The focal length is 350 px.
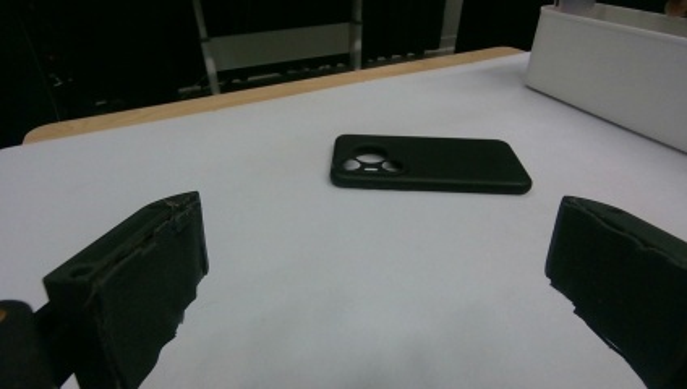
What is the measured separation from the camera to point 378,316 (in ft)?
0.638

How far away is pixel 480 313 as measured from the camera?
19.6cm

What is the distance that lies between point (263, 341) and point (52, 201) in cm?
21.5

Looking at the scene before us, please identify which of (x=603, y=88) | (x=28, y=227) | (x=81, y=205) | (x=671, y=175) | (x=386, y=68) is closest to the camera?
(x=28, y=227)

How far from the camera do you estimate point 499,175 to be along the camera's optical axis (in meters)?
0.287

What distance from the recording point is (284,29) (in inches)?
67.42

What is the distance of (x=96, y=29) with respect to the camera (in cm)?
149.2

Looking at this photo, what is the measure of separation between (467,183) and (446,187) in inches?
0.66

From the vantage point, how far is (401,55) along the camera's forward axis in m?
2.616

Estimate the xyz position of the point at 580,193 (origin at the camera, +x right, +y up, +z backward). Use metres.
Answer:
(0.194, 0.001, -0.286)

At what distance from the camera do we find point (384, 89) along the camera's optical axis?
462 mm

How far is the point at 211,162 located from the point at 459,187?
0.216 m

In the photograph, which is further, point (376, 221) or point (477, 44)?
point (477, 44)

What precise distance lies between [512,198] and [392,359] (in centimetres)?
17.2

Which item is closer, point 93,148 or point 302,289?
point 302,289

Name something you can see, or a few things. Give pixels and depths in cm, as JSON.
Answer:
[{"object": "black phone", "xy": [430, 164], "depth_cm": 29.8}]

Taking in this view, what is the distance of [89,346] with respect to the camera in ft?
0.188

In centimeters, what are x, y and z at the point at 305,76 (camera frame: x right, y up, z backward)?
(-24.5, 75.5, -224.9)
